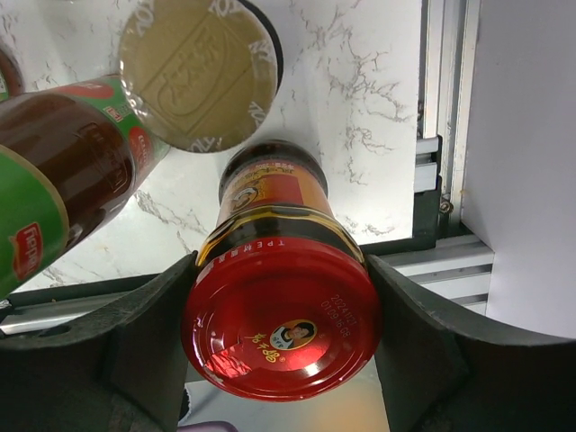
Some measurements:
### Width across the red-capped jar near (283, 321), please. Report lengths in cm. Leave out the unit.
6.2

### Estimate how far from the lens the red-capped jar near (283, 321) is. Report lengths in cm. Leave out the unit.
10.7

